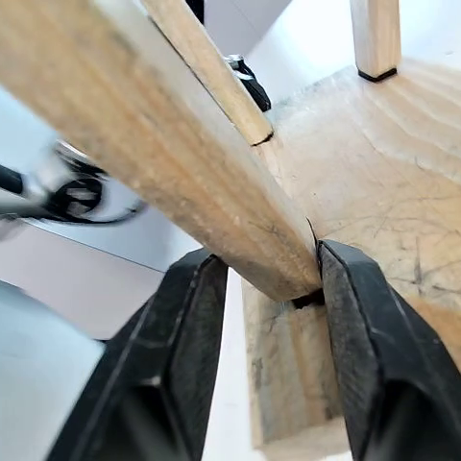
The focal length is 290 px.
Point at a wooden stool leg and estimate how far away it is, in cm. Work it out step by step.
Position in the image: (375, 16)
Edge pixels: (354, 41), (399, 38)
Apparent size = √((399 - 354)² + (41 - 38)²) = 45 px
Physical size ≈ 2.9 cm
Depth = focal length · physical size / apparent size = 290 · 2.9 / 45 = 18.7 cm
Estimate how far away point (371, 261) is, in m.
0.074
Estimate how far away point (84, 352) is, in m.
0.248
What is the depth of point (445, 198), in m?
0.108
